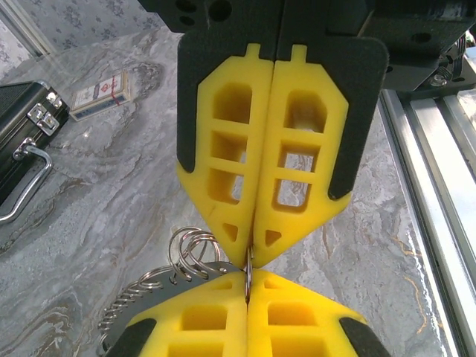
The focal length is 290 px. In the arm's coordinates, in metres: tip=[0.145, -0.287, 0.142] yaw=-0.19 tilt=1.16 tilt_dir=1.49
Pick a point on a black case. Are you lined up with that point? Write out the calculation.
Black case: at (33, 111)
Where the gripper would land if it went straight down: (298, 356)
Gap right in the image ~ -0.308 m
Gap up in the image ~ 0.284 m
Image right, in the arm's axes = (cos(yaw), sin(yaw)) = (cos(-0.19), sin(-0.19)) = (0.982, -0.189)
Image up, in the arm's axes = (-sin(yaw), cos(yaw)) = (0.189, 0.982)
Move = gap right * image right + gap up * image up = -0.308 * (0.982, -0.189) + 0.284 * (0.189, 0.982) = (-0.249, 0.337) m
New position = tip + move = (0.145, -0.287) + (-0.249, 0.337) = (-0.104, 0.050) m
Length of the move = sqrt((-0.249)**2 + 0.337**2) = 0.419 m
Lined up (within 0.02 m)? 0.419 >= 0.02, so no
